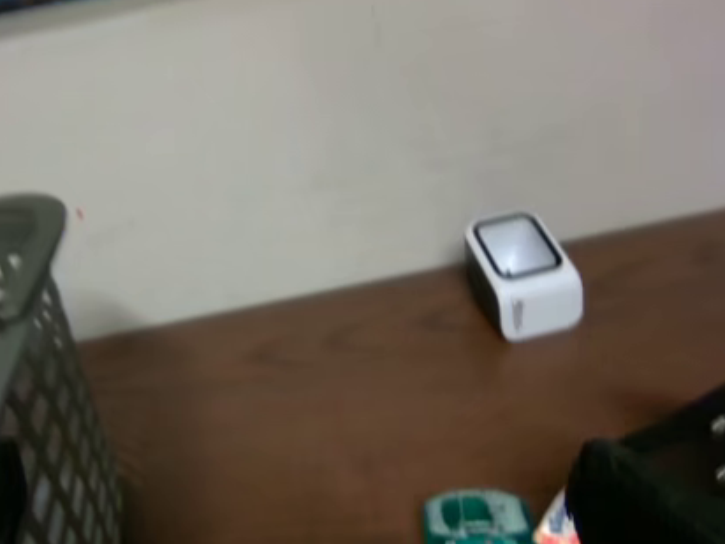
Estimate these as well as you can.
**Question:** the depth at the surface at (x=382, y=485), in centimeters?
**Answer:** About 48.0 centimeters

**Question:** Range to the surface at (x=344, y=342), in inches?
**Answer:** About 25.2 inches

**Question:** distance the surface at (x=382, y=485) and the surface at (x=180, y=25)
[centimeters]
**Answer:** About 47.2 centimeters

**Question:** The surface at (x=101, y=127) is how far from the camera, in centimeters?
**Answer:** About 57.9 centimeters

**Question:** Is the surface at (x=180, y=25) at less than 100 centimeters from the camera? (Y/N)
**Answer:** Y

